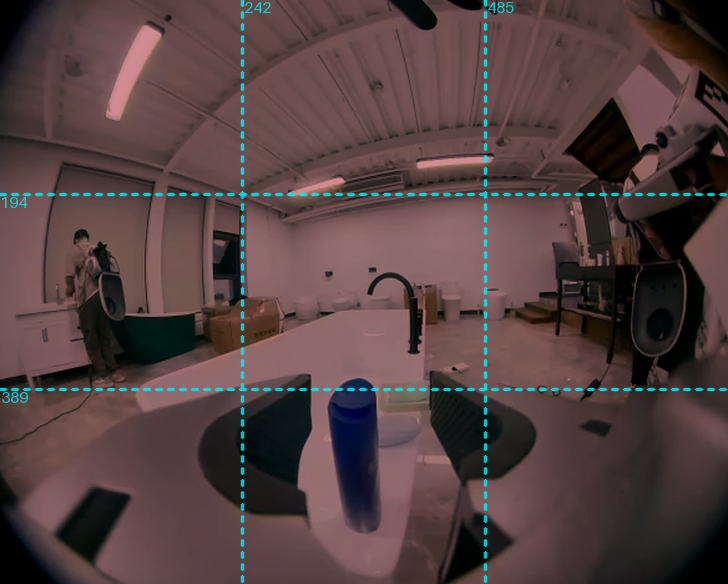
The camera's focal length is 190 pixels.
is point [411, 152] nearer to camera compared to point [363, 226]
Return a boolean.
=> True
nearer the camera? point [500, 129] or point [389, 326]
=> Point [389, 326].
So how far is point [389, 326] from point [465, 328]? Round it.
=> 1.9m.
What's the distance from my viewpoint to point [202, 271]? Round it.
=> 2.8m.
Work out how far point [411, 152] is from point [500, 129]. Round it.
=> 1.4m.
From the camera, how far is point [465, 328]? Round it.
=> 2.7m.
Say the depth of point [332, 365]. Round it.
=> 1.3m.
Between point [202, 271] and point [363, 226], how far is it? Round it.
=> 3.4m.
